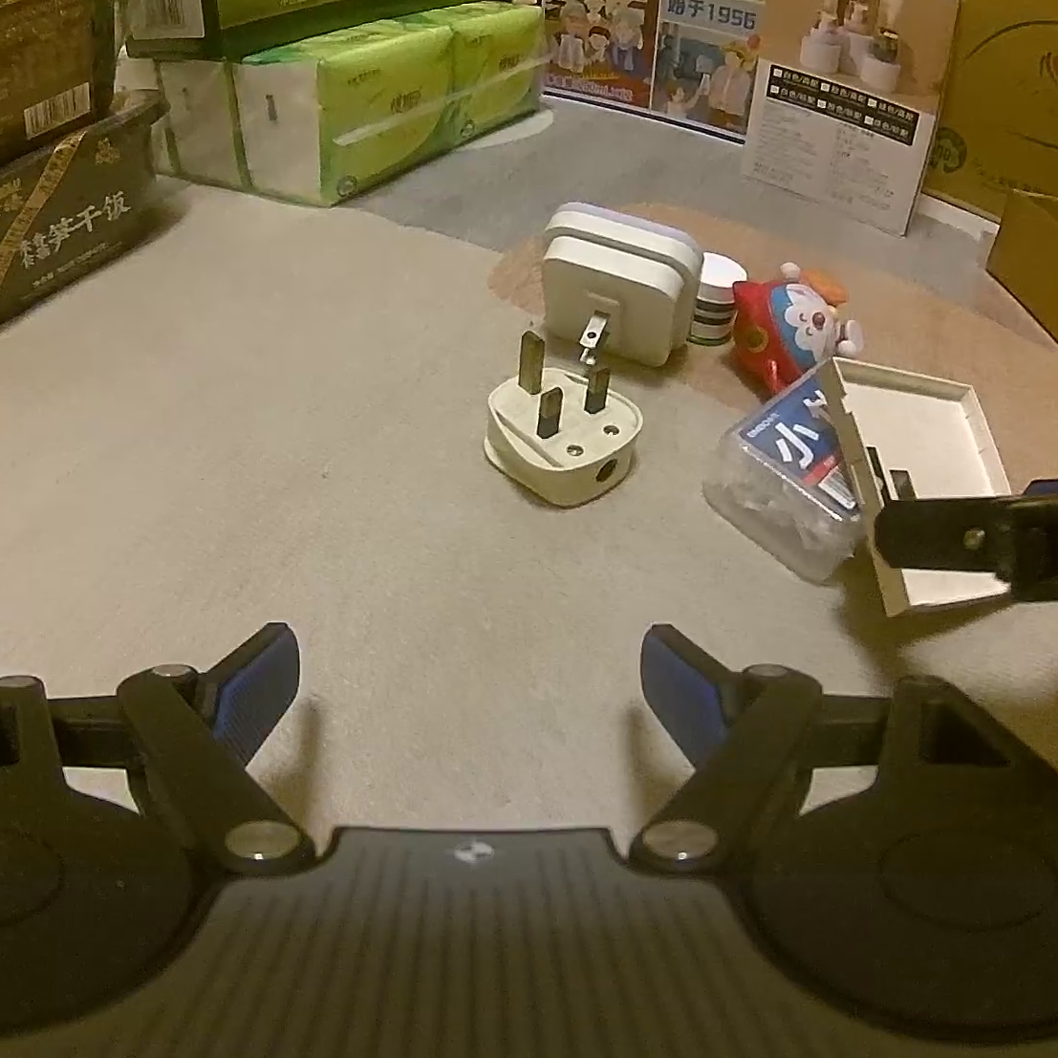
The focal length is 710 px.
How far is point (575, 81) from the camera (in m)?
0.569
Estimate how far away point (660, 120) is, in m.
0.544
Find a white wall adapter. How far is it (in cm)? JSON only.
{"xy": [563, 437], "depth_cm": 23.2}
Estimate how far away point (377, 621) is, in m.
0.204
